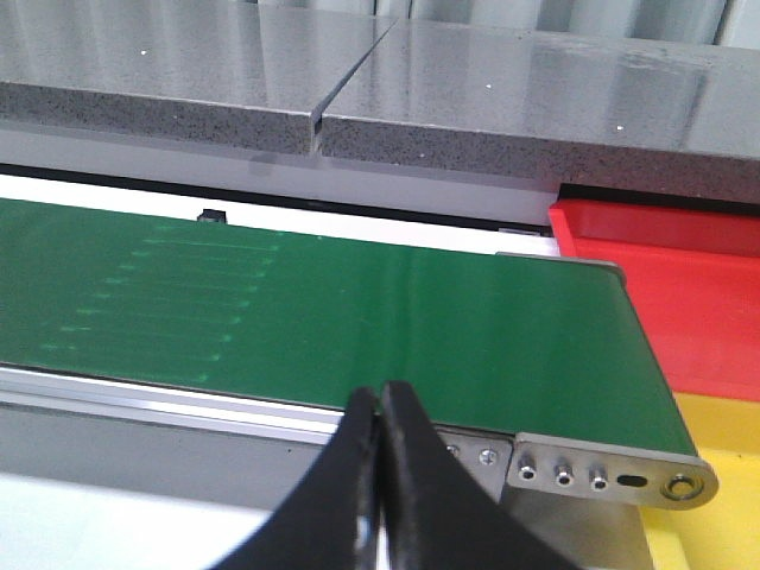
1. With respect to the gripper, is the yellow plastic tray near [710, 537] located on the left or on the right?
right
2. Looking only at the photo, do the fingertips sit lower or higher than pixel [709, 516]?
higher
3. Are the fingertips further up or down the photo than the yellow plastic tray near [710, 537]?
up
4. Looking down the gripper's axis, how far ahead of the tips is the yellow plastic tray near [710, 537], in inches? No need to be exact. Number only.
5
